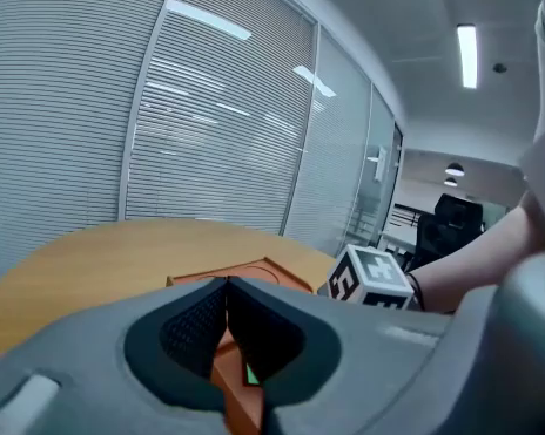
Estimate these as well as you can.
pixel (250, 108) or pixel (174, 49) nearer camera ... Pixel (174, 49).
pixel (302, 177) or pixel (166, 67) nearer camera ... Pixel (166, 67).
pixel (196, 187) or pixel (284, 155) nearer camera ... Pixel (196, 187).
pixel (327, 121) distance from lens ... 139.5 cm.
